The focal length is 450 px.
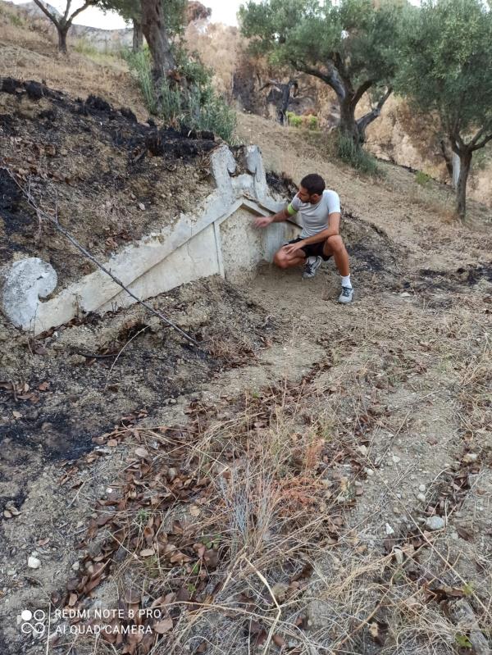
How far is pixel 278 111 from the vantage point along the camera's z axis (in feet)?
59.0

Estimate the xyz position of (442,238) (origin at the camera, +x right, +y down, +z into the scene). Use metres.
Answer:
(3.37, -1.52, 7.80)

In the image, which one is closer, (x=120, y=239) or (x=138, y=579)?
(x=138, y=579)

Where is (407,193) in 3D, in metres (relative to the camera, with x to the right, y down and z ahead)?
(4.04, -3.35, 11.41)

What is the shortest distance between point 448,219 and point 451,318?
19.6 ft

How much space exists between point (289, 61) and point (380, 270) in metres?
9.72

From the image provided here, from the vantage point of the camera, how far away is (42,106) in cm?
460

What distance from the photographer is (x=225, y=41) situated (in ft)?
82.9

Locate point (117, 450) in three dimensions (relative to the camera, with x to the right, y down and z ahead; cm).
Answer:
(-80, 76, 282)

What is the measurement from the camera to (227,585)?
207 cm

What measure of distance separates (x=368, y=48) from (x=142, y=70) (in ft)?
20.4

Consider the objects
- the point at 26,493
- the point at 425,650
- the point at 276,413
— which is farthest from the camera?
the point at 276,413

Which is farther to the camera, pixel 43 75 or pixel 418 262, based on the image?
pixel 43 75

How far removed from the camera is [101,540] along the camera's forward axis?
2301 millimetres

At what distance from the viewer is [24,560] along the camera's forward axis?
2.21 m

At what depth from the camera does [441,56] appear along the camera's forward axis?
352 inches

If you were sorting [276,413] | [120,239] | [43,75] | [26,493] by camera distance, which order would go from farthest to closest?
[43,75] → [120,239] → [276,413] → [26,493]

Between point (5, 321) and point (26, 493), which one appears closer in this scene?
point (26, 493)

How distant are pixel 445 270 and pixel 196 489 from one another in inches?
193

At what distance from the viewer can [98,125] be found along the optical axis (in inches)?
188

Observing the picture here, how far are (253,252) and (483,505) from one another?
11.5ft

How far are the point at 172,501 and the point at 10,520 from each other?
2.73 feet

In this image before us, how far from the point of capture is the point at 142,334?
380 centimetres
